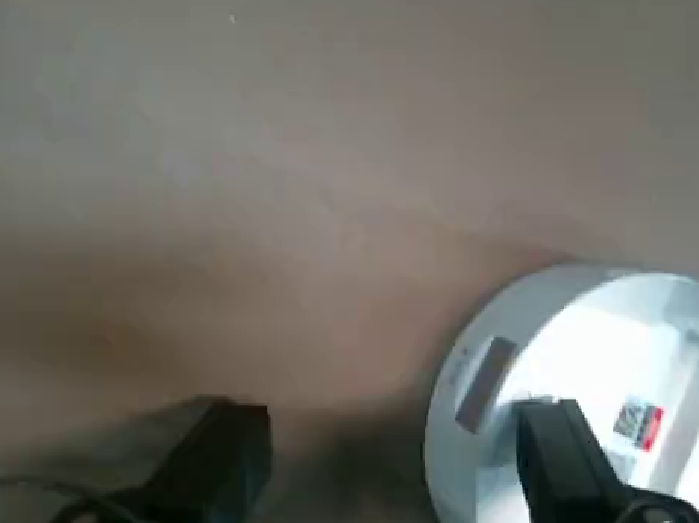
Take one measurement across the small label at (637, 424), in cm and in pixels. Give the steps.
Physical size: about 1.4 cm
Opposite edges: (629, 443), (647, 401)
Size in pixels = sqrt((647 - 629)^2 + (443 - 401)^2) = 46 px
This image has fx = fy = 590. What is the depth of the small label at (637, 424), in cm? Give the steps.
Distance = focal length * physical size / size in pixels = 590 * 1.4 / 46 = 18.0 cm
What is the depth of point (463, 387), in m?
0.174
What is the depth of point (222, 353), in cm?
16.3
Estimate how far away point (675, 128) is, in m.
0.224
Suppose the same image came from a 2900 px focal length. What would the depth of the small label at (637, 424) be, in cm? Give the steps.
Distance = focal length * physical size / size in pixels = 2900 * 1.4 / 46 = 88.3 cm
